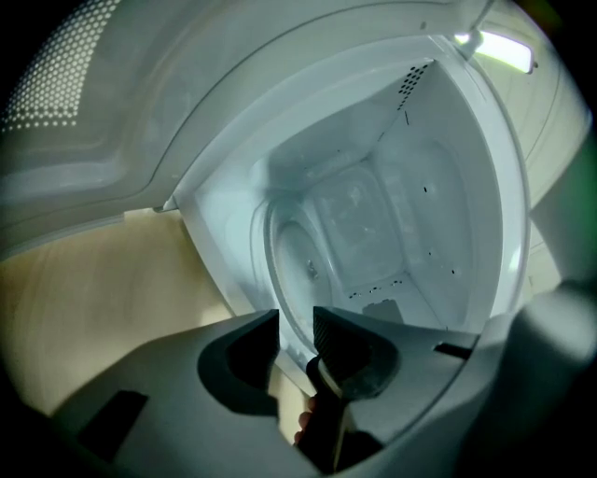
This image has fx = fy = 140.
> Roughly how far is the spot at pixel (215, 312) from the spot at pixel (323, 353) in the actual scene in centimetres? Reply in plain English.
Straight-line distance, the spot at pixel (215, 312) to the spot at pixel (323, 353): 10.1 cm.
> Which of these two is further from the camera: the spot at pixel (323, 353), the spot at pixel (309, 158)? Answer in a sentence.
From the camera's viewpoint, the farther of the spot at pixel (323, 353) and the spot at pixel (309, 158) is the spot at pixel (309, 158).
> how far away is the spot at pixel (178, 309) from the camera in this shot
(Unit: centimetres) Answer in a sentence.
The camera is separated from the spot at pixel (178, 309) by 8.6 cm.
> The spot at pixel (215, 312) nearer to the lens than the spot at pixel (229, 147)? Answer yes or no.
No
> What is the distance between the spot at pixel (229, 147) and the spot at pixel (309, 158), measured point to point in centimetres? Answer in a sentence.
The 3D distance between the spot at pixel (229, 147) and the spot at pixel (309, 158) comes to 15.7 cm.
